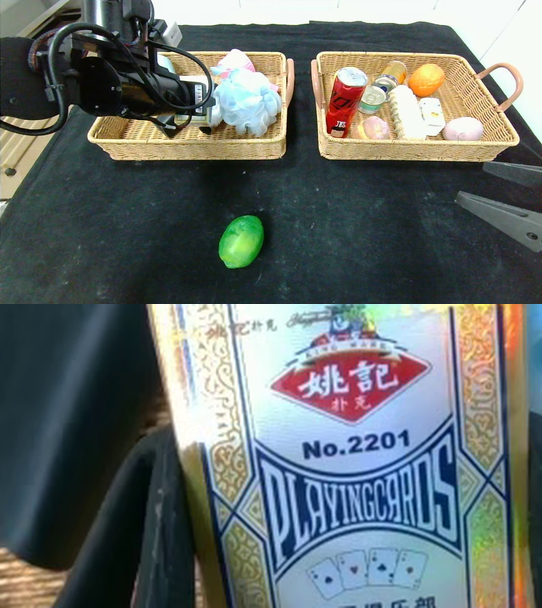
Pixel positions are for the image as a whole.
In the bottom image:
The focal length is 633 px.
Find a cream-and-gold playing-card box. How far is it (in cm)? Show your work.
Pixel: (342, 443)
Endpoints: (185, 469), (526, 428)
Span in pixels = √((526 − 185)² + (469 − 428)²) = 343 px
Physical span ≈ 5.5 cm
Distance from the camera = focal length × physical span ÷ span in pixels = 633 × 5.5 ÷ 343 = 10.2 cm
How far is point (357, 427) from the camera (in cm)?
10.0
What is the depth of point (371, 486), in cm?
10.2
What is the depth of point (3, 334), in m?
0.188
